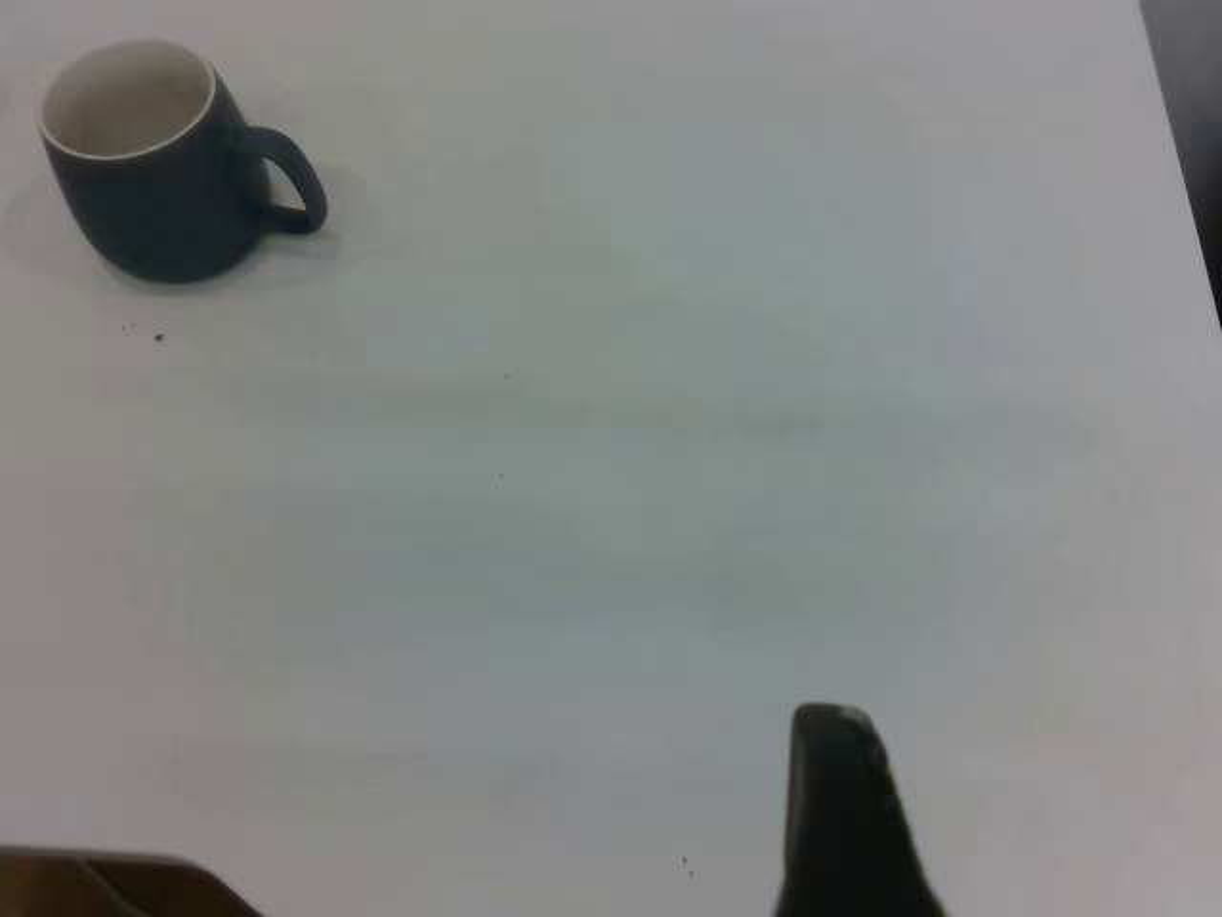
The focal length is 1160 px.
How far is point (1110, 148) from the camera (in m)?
0.62
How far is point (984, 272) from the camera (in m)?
0.58
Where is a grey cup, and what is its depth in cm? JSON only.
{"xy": [153, 163], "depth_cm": 52.0}
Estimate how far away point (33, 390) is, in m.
0.56
